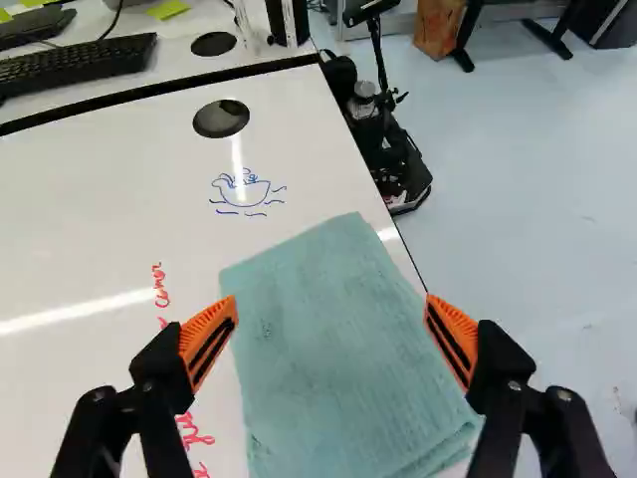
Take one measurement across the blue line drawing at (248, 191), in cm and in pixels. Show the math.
True size ≈ 9.2 cm
Endpoints: (213, 188), (279, 195)
Size in the image = √((279 - 213)² + (195 - 188)²) = 66 px
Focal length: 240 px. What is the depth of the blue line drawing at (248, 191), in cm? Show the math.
Distance from the camera = focal length × true size / size in the image = 240 × 9.2 / 66 = 33.5 cm
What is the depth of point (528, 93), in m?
1.573
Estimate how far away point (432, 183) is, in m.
1.266
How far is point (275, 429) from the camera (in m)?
0.198
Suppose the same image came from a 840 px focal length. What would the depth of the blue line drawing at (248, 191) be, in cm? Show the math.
Distance from the camera = focal length × true size / size in the image = 840 × 9.2 / 66 = 117.1 cm
